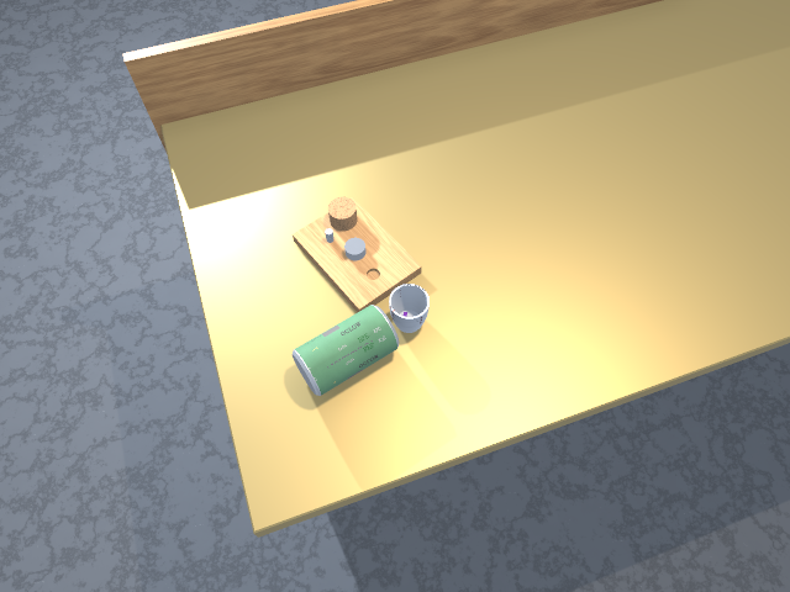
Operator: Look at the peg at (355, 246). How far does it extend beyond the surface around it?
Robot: 0.6 inches
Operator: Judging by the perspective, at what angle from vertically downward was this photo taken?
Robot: 31 deg
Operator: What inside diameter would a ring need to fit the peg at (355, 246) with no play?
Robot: 1.1 inches
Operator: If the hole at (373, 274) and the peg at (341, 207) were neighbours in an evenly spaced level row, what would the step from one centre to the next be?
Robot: 4.1 inches
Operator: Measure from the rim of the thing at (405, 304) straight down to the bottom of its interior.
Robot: 2.1 inches
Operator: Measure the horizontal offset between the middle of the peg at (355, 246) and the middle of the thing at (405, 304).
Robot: 5.0 inches
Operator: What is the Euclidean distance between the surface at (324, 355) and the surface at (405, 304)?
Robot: 5.9 inches
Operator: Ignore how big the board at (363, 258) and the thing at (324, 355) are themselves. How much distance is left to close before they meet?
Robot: 0.7 inches
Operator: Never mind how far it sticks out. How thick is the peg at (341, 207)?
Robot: 1.6 inches
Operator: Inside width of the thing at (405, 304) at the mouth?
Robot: 1.8 inches
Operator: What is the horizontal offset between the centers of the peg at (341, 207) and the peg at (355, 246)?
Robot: 2.4 inches
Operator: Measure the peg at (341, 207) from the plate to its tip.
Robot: 1.1 inches
